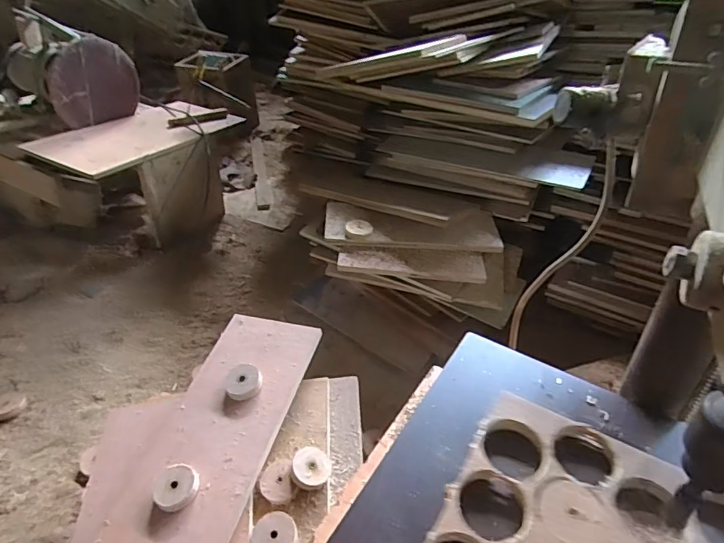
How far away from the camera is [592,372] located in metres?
1.045

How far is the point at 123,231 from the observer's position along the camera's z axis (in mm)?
1659

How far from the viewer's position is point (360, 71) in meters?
1.370

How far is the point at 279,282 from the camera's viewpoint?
4.593 ft

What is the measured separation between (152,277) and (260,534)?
0.918 meters

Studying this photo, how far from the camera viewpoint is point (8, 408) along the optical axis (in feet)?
3.464

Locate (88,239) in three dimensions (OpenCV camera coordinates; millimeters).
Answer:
(-891, -106, 1570)

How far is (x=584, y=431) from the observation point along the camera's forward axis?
51.1cm

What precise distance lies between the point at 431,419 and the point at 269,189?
4.880 feet

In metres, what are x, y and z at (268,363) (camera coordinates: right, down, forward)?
(-0.175, 0.173, 0.892)

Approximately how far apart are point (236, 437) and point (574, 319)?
0.828m

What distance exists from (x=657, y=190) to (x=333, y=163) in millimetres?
1325

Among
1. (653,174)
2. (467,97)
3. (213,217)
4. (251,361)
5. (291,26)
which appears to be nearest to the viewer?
(653,174)

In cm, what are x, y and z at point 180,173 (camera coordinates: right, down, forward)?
(-55.4, -30.1, 146.4)

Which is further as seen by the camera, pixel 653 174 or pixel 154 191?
pixel 154 191

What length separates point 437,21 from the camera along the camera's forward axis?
1426 mm

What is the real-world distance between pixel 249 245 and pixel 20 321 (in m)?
0.644

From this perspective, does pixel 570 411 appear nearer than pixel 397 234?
Yes

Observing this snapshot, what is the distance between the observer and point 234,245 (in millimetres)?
1556

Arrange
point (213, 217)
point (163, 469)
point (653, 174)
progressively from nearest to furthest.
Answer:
point (653, 174) → point (163, 469) → point (213, 217)

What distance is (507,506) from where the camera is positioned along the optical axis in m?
0.446

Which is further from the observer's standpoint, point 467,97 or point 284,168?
point 284,168

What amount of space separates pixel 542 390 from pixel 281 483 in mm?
427
